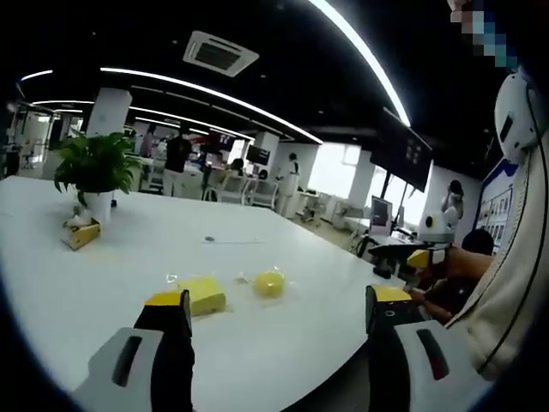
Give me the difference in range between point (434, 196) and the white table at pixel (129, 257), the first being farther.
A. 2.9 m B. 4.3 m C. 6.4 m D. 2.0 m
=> A
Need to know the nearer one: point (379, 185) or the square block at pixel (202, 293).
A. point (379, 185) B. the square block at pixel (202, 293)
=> B
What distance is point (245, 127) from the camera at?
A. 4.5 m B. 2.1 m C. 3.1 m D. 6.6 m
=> D
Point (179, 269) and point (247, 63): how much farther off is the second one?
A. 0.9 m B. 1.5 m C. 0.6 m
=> B
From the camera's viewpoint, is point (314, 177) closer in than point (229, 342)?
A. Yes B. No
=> B
